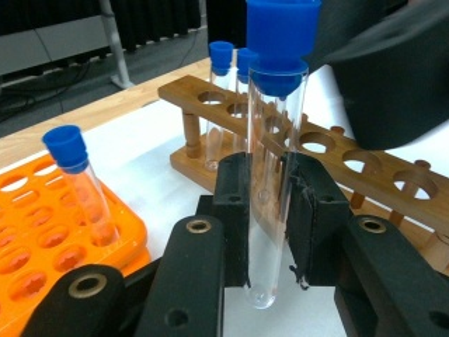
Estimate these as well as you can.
which is nearer, the blue-capped test tube near (281, 20) or the blue cap near (62, 139)

The blue-capped test tube

Okay, and how long is the blue cap near (62, 139), in centimeters? Round it.

2cm

